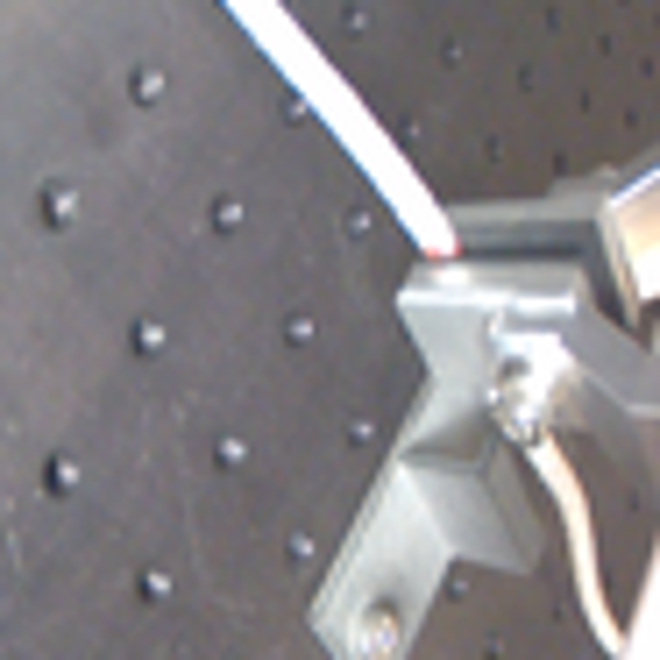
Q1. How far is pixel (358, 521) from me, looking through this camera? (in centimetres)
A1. Around 16.9 centimetres.

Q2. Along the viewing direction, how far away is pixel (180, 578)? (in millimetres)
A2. Around 139 millimetres.

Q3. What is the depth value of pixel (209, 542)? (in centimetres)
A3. Around 14.3 centimetres.

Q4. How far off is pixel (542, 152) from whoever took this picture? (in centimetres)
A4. Around 21.9 centimetres.

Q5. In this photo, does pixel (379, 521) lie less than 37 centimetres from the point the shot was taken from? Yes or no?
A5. Yes.

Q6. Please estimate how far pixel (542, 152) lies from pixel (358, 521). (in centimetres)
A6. Around 10.6 centimetres.

